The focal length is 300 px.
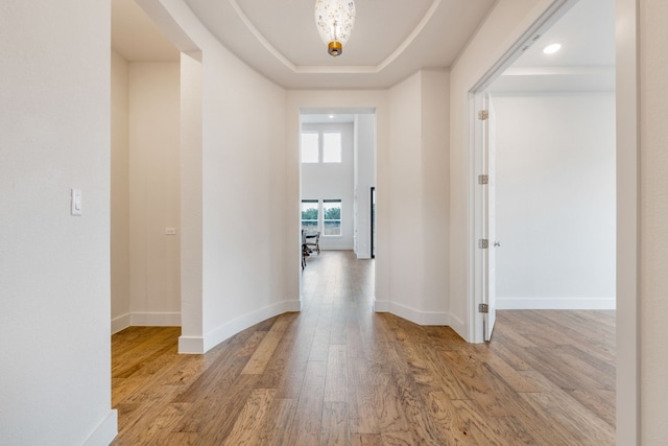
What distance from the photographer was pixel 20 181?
1059mm

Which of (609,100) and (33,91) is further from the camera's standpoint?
(609,100)

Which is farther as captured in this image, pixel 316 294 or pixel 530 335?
pixel 316 294

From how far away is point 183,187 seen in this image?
2.59 metres

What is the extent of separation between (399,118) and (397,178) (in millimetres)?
708

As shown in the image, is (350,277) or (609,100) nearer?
(609,100)

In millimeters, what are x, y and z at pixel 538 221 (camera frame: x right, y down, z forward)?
(2576, -13, 3846)

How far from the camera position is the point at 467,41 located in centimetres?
280

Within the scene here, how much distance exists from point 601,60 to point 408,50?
2.11 metres

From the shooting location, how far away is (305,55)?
322 cm

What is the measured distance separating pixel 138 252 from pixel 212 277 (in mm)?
1188

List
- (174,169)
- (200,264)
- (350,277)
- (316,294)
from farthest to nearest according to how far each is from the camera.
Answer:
(350,277) → (316,294) → (174,169) → (200,264)

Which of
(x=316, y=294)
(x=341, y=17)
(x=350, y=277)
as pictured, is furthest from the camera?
(x=350, y=277)

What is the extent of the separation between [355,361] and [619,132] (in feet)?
6.92

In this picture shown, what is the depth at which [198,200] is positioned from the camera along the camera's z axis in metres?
2.59

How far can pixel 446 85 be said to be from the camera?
333 centimetres

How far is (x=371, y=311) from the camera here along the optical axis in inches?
147

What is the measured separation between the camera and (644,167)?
1095 millimetres

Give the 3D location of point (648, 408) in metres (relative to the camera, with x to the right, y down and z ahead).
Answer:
(1.11, 0.66, 1.08)

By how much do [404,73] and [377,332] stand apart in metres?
2.82

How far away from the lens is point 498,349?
2645 mm

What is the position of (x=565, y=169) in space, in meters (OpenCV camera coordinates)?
(2.90, -0.67, 3.82)

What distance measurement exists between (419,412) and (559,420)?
77 cm
